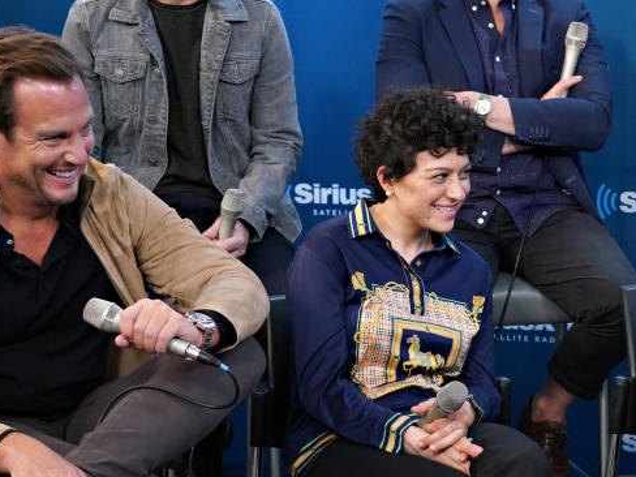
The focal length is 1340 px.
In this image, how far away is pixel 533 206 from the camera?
3.78 metres

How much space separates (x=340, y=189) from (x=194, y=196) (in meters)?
0.93

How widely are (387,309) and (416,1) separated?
1.38 m

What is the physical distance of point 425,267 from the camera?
2932 mm

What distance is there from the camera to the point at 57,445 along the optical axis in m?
2.49

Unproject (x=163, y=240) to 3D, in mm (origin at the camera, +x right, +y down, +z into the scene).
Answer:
(-326, 4, 2840)

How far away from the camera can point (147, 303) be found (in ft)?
8.16

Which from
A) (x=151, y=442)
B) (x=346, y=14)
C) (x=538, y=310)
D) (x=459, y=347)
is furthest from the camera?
(x=346, y=14)

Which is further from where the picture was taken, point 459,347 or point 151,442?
point 459,347

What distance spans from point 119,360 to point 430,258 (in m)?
0.71

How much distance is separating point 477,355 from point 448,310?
127 mm

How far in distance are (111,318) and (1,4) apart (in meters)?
2.75

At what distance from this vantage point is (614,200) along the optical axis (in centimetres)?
439

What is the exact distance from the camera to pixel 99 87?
3841mm

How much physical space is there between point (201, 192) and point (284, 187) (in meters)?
0.24

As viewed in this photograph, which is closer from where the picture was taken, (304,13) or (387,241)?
(387,241)

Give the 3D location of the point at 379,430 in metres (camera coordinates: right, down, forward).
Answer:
(0.13, 0.39, 2.71)

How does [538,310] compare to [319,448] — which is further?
[538,310]

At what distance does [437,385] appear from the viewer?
9.40ft

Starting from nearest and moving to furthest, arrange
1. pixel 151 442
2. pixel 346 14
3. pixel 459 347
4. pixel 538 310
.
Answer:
pixel 151 442 → pixel 459 347 → pixel 538 310 → pixel 346 14

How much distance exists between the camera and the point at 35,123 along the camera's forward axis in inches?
103

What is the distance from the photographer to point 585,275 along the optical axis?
3559 mm

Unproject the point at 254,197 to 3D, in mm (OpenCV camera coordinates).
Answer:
(-175, -114, 3718)
